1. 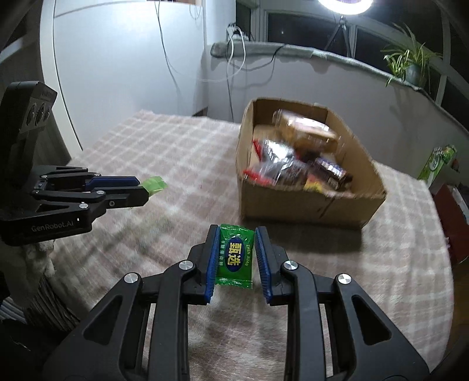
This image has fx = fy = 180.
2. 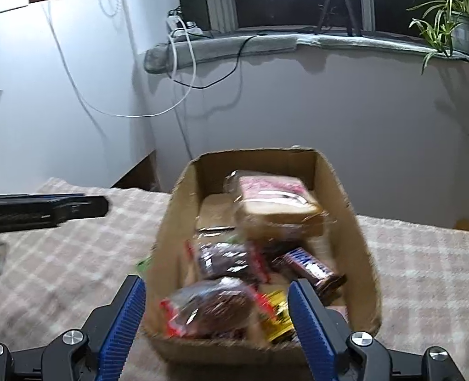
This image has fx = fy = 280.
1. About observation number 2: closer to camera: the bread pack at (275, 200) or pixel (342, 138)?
Of the bread pack at (275, 200) and pixel (342, 138), the lower depth value goes to the bread pack at (275, 200).
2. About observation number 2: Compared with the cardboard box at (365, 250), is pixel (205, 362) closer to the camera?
yes
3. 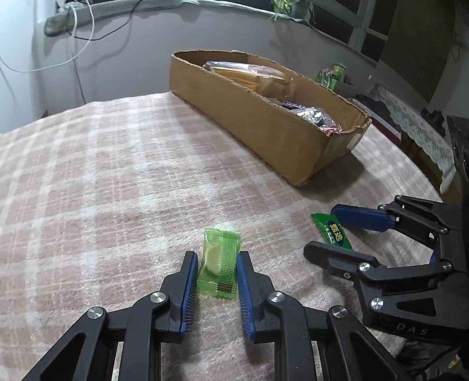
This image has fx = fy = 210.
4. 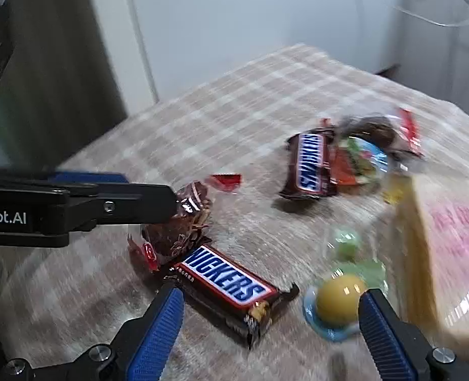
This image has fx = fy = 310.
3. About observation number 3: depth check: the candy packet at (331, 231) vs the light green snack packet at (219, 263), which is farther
From the camera's viewpoint, the farther of the candy packet at (331, 231) and the light green snack packet at (219, 263) is the candy packet.
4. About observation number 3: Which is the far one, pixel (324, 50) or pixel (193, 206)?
Of pixel (324, 50) and pixel (193, 206), the one farther from the camera is pixel (324, 50).
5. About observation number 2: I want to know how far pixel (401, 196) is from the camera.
Pixel (401, 196) lies at roughly 660 mm from the camera.
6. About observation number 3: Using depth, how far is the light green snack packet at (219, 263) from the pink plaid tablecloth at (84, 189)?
The distance from the light green snack packet at (219, 263) to the pink plaid tablecloth at (84, 189) is 123 mm.
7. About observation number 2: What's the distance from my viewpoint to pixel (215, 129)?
From the lens, pixel (215, 129) is about 760 mm away.
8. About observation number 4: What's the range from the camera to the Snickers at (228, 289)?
Along the camera's viewing axis, the Snickers at (228, 289) is 144 mm out.
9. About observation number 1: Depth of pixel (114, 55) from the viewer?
The distance between the lens and pixel (114, 55) is 304 mm.
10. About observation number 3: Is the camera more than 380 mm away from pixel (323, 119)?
no
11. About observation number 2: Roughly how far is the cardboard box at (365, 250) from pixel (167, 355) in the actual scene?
The Euclidean distance from the cardboard box at (365, 250) to pixel (167, 355) measures 167 mm.
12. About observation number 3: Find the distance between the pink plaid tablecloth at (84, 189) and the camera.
In camera coordinates, the pink plaid tablecloth at (84, 189) has a depth of 138 mm.
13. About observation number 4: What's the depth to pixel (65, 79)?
The photo places pixel (65, 79) at a depth of 366 mm.
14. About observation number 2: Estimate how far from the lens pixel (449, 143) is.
From where the picture was taken, pixel (449, 143) is about 540 mm away.
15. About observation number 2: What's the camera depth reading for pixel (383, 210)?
The camera is separated from pixel (383, 210) by 701 mm.
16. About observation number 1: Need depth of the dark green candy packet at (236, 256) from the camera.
Along the camera's viewing axis, the dark green candy packet at (236, 256) is 109 mm out.
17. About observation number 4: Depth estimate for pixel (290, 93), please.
Pixel (290, 93) appears at a camera distance of 313 mm.
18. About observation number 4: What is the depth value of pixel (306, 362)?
The depth at pixel (306, 362) is 128 mm.
